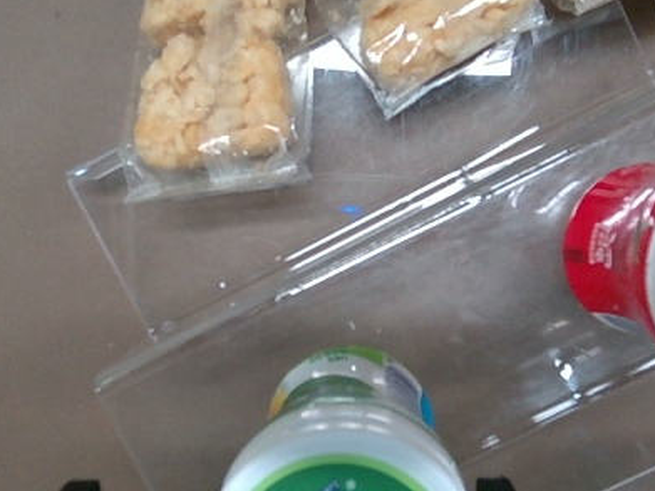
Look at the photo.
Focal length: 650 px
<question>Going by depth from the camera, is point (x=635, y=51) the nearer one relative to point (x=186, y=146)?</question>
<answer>No.</answer>
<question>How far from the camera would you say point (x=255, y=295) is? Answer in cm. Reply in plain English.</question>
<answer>The camera is 29.4 cm from point (x=255, y=295).</answer>
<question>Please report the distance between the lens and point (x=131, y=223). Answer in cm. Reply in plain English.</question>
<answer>Roughly 29.7 cm from the viewpoint.</answer>
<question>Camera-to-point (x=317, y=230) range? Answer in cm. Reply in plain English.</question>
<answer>It's about 29.1 cm away.</answer>
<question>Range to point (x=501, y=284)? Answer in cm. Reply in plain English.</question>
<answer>Depth: 28.6 cm.</answer>
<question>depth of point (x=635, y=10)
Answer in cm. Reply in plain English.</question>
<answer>Close to 27.5 cm.</answer>
